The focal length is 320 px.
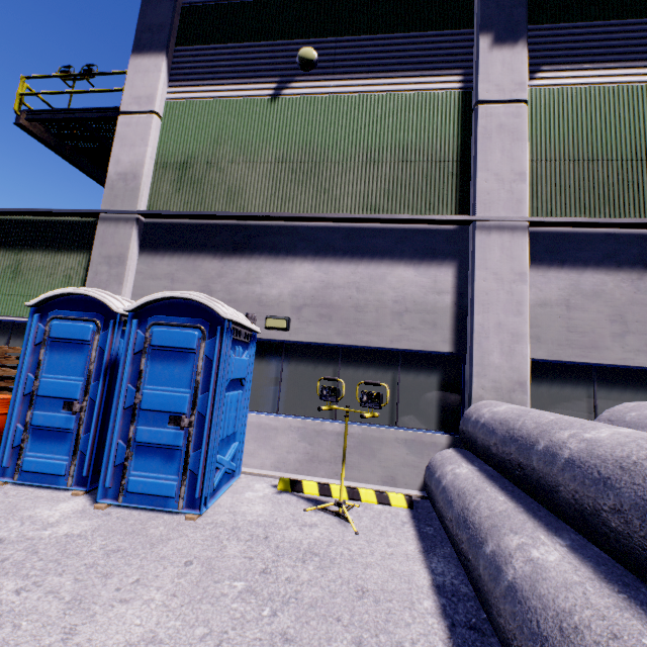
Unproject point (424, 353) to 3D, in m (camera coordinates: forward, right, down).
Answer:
(6.18, 1.92, 0.57)

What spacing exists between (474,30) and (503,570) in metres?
9.47

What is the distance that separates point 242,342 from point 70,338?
8.30 ft

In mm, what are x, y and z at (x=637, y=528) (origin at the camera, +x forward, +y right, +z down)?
(1896, 1840, 1200)

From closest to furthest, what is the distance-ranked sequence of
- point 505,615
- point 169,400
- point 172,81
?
point 505,615, point 169,400, point 172,81

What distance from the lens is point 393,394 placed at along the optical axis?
6.17 metres

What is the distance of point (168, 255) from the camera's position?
7.12 meters

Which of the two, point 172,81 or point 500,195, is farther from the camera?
point 172,81

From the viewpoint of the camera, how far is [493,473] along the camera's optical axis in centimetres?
396

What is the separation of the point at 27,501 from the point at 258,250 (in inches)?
209

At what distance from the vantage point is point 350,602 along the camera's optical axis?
114 inches

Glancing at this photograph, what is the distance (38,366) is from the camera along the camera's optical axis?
4891 mm

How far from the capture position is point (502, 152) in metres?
6.27

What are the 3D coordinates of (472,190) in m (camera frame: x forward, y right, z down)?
(6.30, 2.90, -2.59)

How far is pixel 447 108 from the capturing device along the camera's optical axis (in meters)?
6.79

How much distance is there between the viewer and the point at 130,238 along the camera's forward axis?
7062 millimetres

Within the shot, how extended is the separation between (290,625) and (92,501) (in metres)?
3.39

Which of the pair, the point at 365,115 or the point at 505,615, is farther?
the point at 365,115

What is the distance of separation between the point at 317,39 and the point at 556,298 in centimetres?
767

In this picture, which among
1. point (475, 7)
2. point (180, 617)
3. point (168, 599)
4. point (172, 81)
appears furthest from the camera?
point (172, 81)

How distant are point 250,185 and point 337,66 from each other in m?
3.37

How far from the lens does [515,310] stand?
579cm

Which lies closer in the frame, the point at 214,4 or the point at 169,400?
the point at 169,400
